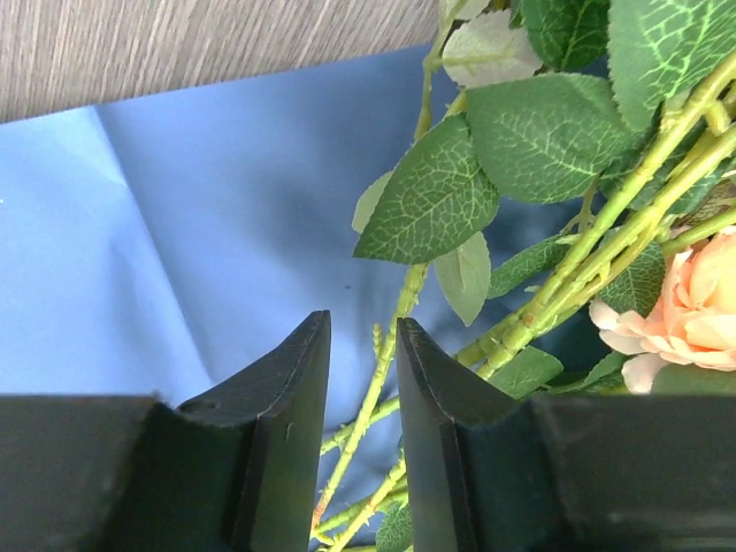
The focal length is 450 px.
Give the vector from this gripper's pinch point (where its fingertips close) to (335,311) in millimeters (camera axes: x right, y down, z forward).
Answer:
(-11, -3, 36)

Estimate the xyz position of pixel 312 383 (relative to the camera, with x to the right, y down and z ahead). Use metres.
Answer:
(-0.013, 0.024, 0.101)

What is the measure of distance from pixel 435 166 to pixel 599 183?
4.8 centimetres

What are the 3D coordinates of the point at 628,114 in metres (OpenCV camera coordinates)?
(0.048, -0.030, 0.083)

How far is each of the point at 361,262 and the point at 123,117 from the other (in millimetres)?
103

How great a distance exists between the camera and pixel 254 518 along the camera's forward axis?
64 millimetres

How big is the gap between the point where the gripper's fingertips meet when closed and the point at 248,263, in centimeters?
6.3

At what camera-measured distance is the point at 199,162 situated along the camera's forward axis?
0.169 metres

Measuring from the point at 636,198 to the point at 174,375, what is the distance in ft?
0.699

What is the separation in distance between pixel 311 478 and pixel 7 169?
0.170m

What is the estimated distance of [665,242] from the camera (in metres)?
0.119

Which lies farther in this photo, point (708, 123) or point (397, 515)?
point (397, 515)

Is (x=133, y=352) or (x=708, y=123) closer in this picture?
(x=708, y=123)

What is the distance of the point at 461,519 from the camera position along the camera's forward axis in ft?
0.196

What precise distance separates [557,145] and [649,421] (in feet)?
0.241

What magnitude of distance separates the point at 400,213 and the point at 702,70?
0.064 metres

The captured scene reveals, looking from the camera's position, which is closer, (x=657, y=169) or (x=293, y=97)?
(x=657, y=169)

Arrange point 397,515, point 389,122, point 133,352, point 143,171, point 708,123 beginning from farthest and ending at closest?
point 133,352, point 397,515, point 143,171, point 389,122, point 708,123

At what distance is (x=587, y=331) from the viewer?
160mm

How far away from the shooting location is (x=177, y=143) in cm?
16.6

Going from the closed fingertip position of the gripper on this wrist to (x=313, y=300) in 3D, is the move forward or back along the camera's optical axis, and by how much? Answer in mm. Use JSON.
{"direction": "forward", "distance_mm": 36}

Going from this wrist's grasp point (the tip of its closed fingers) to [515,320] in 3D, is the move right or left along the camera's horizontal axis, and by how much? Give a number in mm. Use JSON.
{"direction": "right", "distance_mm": 47}

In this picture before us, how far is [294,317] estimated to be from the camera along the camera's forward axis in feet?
0.628

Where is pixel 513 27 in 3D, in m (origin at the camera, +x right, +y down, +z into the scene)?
(0.032, -0.056, 0.100)

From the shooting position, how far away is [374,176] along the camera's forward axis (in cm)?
15.8

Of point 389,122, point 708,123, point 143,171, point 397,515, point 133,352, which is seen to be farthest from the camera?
point 133,352

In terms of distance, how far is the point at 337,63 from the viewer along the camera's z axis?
0.146 metres
